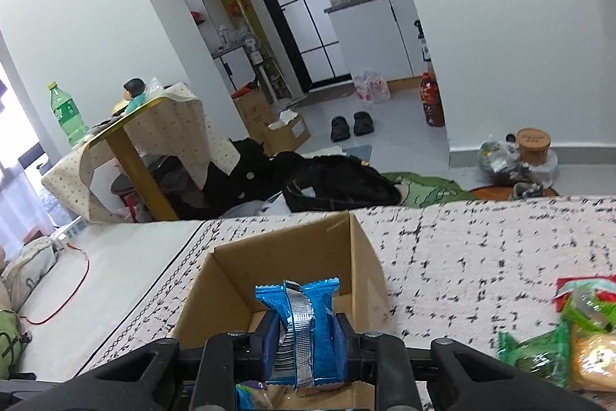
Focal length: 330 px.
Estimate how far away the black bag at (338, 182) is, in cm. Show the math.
True size ≈ 36.8 cm
Edge pixels: (286, 185), (389, 180)
Size in pixels = √((389 - 286)² + (185 - 180)²) = 103 px
Distance from the camera = focal length · true size / size in pixels = 330 · 36.8 / 103 = 117.9 cm
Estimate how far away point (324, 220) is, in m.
0.296
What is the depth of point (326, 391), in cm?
25.2
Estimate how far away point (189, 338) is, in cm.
26.0
